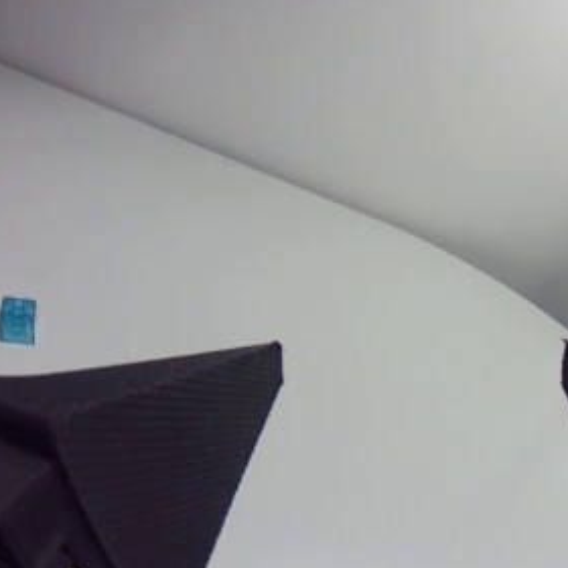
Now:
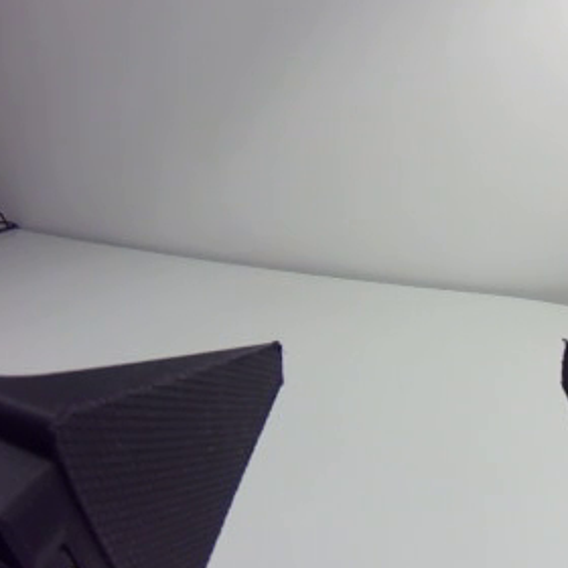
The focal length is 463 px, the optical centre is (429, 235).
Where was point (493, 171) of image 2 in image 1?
[434, 109]
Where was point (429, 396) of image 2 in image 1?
[317, 307]
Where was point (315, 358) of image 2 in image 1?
[222, 244]
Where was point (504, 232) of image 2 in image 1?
[426, 167]
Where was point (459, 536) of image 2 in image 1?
[318, 445]
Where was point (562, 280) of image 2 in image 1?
[466, 228]
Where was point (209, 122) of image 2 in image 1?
out of view
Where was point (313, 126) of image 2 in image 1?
[278, 16]
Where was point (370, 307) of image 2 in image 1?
[282, 204]
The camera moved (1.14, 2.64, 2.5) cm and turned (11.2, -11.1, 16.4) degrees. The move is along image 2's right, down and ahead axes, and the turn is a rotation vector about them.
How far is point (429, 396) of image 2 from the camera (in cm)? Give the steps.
Same point in image 1: (317, 307)
Lens distortion: too large to triangulate
Estimated depth ≈ 44.0 cm
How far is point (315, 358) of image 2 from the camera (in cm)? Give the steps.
Same point in image 1: (222, 244)
Lens distortion: too large to triangulate
Estimated depth ≈ 49.4 cm
